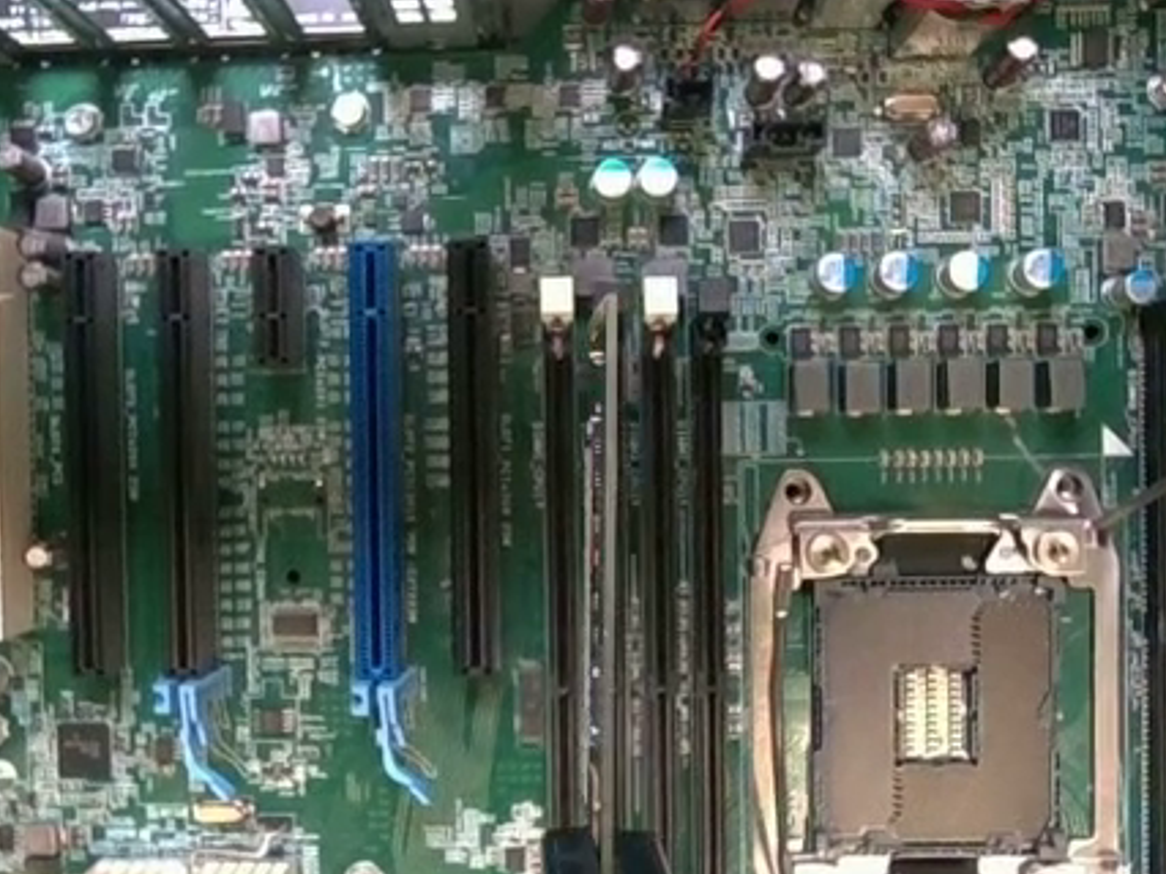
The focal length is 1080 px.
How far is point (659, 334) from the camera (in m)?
0.22
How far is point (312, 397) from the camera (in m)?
0.23
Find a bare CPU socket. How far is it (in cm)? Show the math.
Location: (929, 708)
Edges: (933, 585), (933, 850)
Size in pixels = 850 − 585 = 265 px
True size ≈ 5.6 cm
Distance from the camera = focal length × true size / size in pixels = 1080 × 5.6 / 265 = 22.8 cm
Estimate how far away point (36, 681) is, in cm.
23.5
